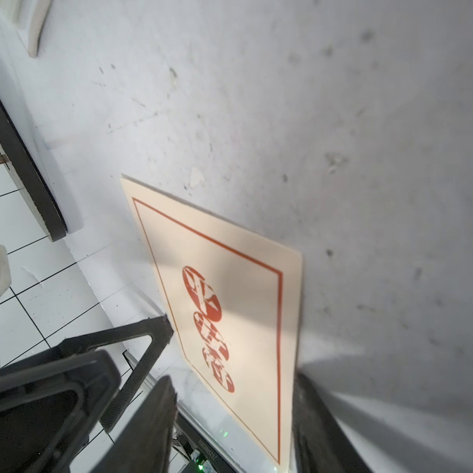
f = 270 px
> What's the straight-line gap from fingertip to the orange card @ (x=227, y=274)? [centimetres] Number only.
3.8
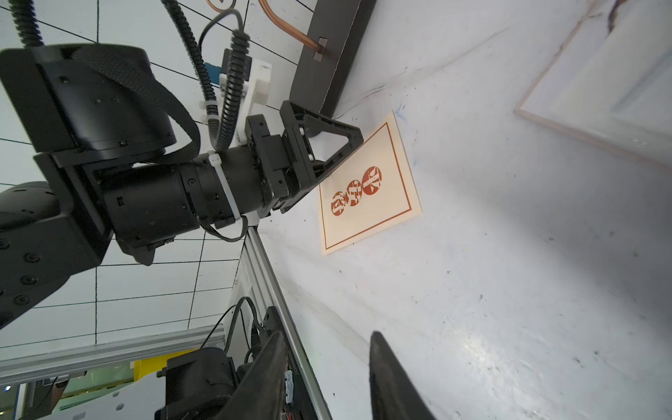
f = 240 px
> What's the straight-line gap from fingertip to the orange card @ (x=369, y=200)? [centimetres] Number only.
16.1
